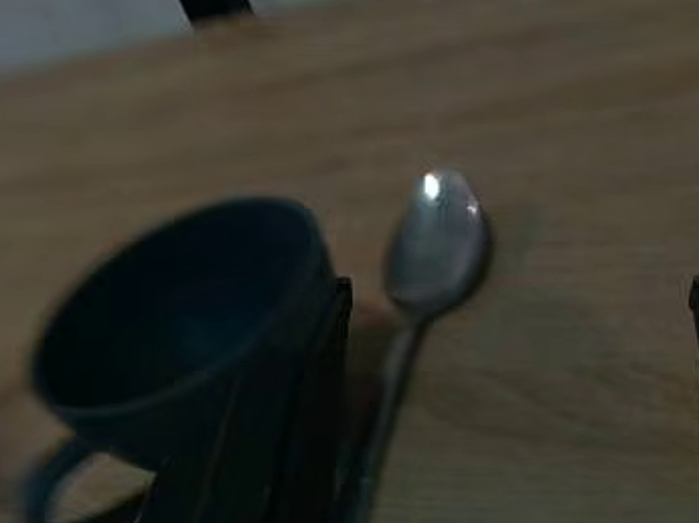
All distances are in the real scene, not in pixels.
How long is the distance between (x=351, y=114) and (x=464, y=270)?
19.8 centimetres

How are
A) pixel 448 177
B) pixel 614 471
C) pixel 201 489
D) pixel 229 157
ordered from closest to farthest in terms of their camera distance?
pixel 201 489
pixel 614 471
pixel 448 177
pixel 229 157

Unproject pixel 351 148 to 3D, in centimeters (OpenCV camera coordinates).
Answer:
(0.2, -5.9, 42.5)

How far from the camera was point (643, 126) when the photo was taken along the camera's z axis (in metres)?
0.336

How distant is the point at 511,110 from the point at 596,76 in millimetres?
46

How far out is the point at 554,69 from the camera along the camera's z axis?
0.410m

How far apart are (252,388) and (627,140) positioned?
286mm

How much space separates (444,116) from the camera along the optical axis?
415 millimetres

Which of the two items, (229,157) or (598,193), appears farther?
(229,157)

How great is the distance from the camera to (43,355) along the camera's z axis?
9.77 inches

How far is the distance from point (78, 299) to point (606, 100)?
9.49 inches

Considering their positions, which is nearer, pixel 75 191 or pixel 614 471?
pixel 614 471

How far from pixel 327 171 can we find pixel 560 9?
0.592 feet

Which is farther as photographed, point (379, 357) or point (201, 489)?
point (379, 357)

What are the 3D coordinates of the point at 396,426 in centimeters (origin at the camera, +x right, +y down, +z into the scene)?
(1.5, 4.9, 25.3)

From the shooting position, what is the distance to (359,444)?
251mm

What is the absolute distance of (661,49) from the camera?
0.385m

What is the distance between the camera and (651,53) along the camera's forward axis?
0.385 m

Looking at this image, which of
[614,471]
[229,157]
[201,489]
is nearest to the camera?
[201,489]

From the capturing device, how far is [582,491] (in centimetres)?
20.8

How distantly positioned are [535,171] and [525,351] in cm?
11.0

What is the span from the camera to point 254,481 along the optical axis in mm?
74

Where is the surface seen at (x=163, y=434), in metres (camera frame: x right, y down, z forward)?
(-0.047, 0.044, 0.221)
